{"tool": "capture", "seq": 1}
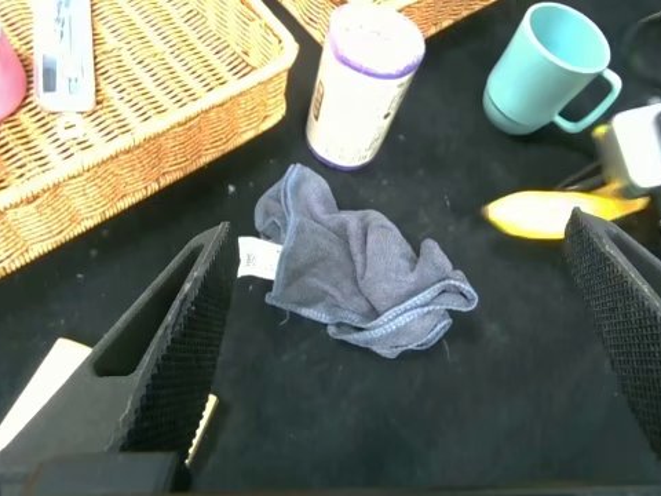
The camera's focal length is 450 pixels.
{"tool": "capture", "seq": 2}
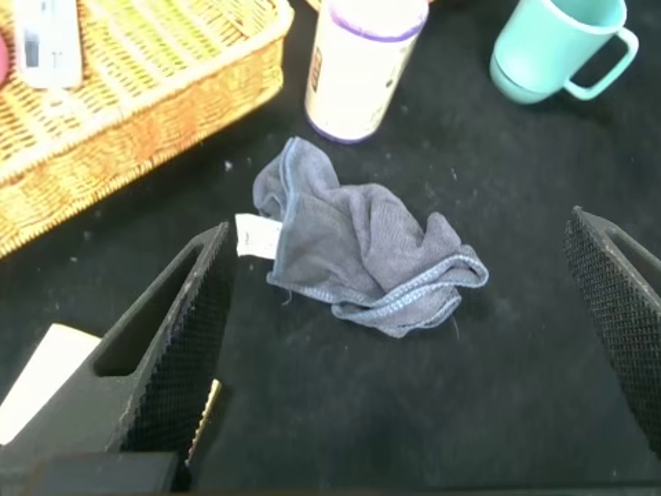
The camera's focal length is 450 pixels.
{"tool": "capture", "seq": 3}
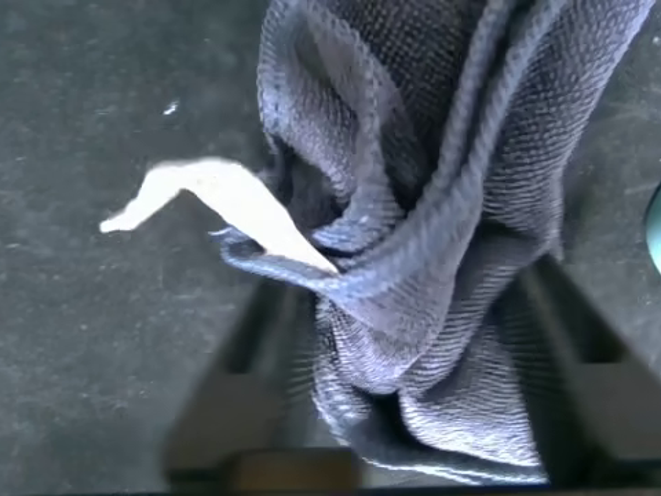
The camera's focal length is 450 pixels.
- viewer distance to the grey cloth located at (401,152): 9 centimetres
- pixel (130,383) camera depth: 14 centimetres
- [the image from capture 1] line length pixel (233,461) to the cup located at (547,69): 36 centimetres
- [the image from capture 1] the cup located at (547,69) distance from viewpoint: 34 centimetres
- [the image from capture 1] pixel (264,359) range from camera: 30 centimetres
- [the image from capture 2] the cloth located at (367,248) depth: 27 centimetres
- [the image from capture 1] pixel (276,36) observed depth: 33 centimetres
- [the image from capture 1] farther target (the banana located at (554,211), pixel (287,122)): pixel (287,122)
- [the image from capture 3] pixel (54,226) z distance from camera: 11 centimetres
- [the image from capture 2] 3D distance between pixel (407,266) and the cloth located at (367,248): 3 centimetres
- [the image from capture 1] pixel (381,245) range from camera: 28 centimetres
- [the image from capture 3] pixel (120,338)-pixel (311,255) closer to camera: pixel (311,255)
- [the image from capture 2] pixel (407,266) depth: 26 centimetres
